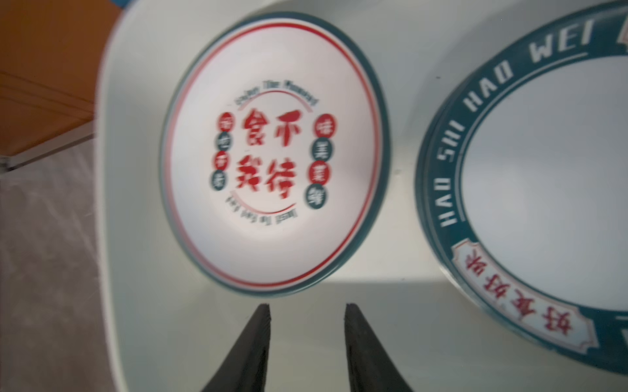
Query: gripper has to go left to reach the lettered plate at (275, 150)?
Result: yes
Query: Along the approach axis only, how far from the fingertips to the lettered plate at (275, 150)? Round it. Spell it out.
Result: twelve centimetres
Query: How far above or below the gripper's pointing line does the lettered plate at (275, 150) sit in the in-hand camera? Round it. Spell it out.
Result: up by three centimetres
